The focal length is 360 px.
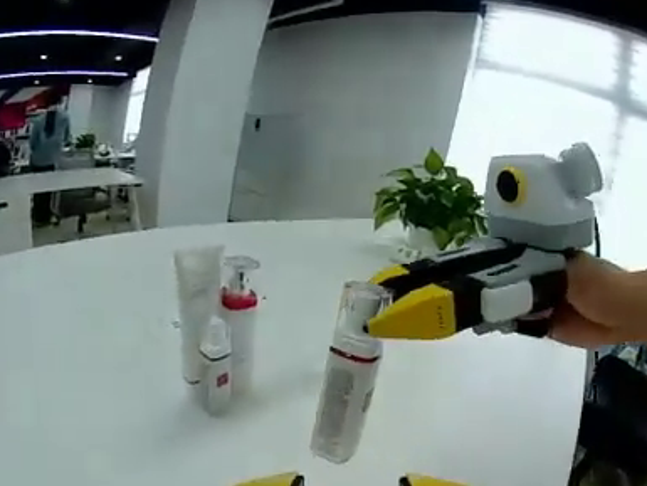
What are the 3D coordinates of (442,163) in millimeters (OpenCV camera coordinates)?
(391, -276, 1129)

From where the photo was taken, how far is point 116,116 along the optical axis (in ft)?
17.84

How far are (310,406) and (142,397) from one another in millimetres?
209

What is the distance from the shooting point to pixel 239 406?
376 millimetres

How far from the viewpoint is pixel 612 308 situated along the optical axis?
18.8cm

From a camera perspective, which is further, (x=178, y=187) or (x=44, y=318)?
(x=178, y=187)

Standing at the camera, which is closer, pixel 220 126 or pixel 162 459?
pixel 162 459

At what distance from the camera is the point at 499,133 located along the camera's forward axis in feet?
7.30

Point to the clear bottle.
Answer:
(348, 372)

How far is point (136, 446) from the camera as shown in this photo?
28.1cm

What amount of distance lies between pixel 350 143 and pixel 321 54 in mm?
1030

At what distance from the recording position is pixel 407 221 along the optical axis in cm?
114.2

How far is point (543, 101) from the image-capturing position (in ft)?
6.58

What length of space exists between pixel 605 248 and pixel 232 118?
2.89 metres

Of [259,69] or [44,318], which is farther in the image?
[259,69]

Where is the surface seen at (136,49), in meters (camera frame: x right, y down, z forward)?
(-2.980, -3.278, 4.562)

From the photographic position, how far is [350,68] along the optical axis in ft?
9.54

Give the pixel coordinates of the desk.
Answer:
[94, 424]

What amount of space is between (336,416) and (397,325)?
71 mm
